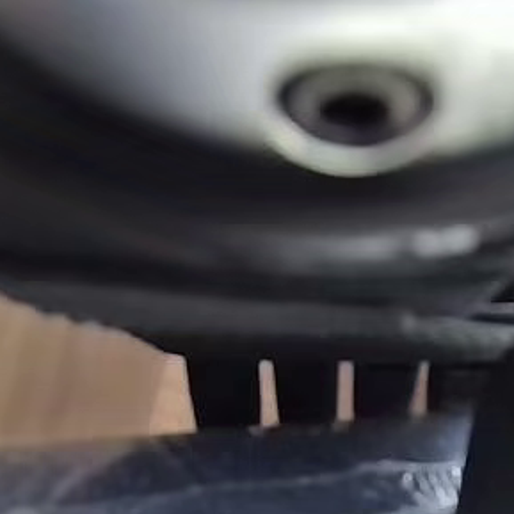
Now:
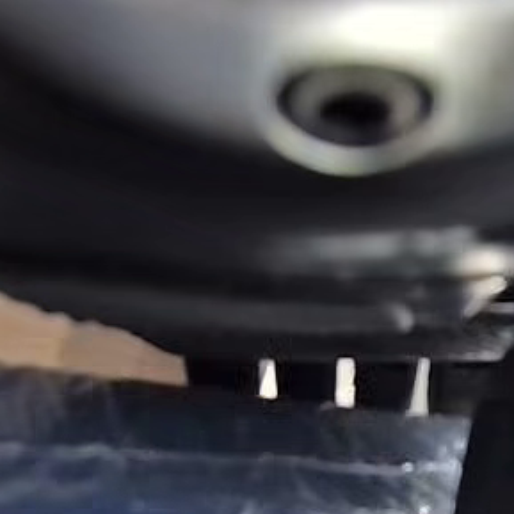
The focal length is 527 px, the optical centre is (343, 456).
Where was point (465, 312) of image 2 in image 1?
on the gripper
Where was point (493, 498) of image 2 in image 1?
on the gripper
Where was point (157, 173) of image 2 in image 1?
on the gripper
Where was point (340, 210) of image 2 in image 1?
on the gripper
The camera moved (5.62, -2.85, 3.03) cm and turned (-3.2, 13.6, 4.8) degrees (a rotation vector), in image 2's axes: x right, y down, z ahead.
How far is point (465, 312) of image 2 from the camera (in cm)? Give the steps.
Match in image 1: it moves with the camera, so can't triangulate
Estimated depth ≈ 5.8 cm
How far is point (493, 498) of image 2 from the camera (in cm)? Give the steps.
Match in image 1: it moves with the camera, so can't triangulate
Estimated depth ≈ 6.3 cm
